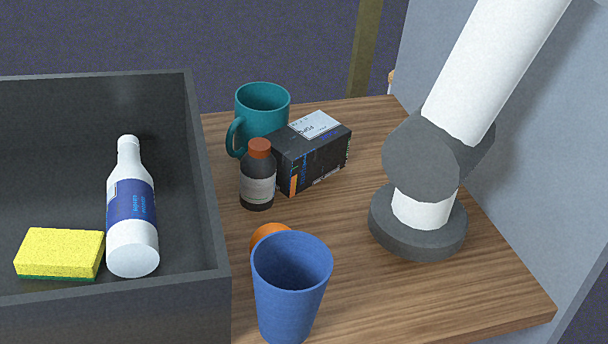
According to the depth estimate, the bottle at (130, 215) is 72 centimetres from the camera.
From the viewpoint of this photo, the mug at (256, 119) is 85 centimetres away.
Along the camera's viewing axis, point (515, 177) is 79 centimetres out.
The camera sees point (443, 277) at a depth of 77 centimetres.
